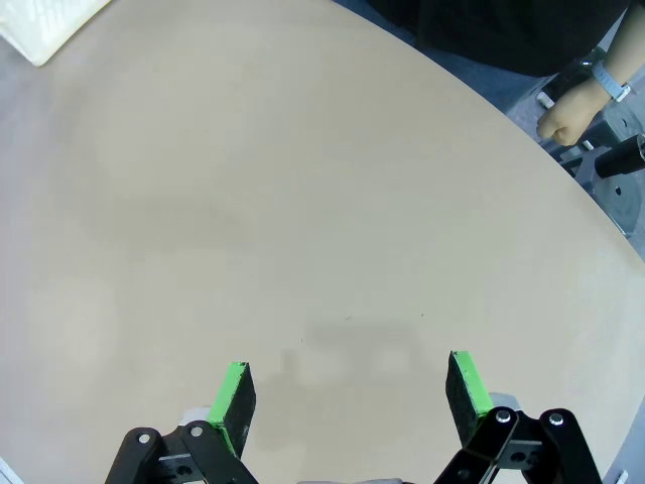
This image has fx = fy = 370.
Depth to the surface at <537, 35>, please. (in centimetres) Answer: It's roughly 30.5 centimetres from the lens.
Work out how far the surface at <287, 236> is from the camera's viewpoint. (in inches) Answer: Estimated at 11.3 inches.
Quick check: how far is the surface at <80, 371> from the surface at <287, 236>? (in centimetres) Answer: My estimate is 21.5 centimetres.
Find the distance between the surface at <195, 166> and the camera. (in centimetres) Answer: About 29.1 centimetres.
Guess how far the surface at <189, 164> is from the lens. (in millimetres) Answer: I'd estimate 291 millimetres.
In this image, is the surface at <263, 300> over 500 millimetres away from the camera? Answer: No
